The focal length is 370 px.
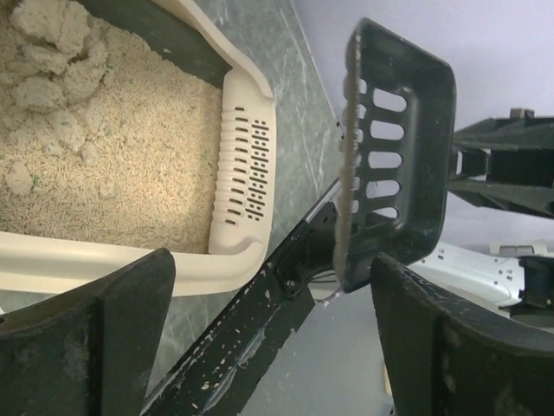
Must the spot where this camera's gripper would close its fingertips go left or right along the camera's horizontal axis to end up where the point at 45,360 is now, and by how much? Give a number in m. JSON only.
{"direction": "left", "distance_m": 0.041}

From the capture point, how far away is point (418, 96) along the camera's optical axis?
0.20 meters

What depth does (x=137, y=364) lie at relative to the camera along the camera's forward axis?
0.11 meters

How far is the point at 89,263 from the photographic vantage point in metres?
0.26

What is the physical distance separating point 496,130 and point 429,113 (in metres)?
0.08

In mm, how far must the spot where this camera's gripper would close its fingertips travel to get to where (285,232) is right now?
438

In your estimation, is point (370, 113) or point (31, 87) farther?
point (31, 87)

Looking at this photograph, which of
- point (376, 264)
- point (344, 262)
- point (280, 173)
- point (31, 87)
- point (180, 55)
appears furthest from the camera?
point (280, 173)

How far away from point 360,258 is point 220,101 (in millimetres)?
367

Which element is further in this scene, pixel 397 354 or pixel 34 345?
pixel 397 354

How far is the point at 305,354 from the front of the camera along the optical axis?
590 mm

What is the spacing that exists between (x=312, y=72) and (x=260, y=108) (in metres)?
0.29

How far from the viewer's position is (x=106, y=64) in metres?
0.37

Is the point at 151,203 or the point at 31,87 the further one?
the point at 151,203

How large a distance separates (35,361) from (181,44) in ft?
1.31

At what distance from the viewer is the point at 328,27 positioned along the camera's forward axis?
2.296 feet

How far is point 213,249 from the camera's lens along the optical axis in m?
0.39

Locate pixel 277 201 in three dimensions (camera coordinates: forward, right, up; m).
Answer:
(0.578, 0.001, 0.010)

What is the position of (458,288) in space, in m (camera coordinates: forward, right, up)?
(0.517, 0.256, -0.113)

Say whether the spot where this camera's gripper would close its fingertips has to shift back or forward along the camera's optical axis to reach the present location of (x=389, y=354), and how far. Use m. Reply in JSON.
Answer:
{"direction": "back", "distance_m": 0.030}

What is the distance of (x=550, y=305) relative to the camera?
1.623 feet

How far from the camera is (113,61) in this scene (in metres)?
0.37

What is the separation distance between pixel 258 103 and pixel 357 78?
11.64 inches

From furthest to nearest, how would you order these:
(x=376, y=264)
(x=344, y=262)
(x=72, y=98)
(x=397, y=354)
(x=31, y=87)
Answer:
1. (x=72, y=98)
2. (x=31, y=87)
3. (x=344, y=262)
4. (x=376, y=264)
5. (x=397, y=354)

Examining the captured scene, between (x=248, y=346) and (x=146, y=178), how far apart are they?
0.844 ft

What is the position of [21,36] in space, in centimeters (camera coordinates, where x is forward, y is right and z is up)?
(30.5, -20.7, 13.8)

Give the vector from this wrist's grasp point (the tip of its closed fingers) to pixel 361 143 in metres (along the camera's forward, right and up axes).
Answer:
(0.019, 0.040, 0.047)
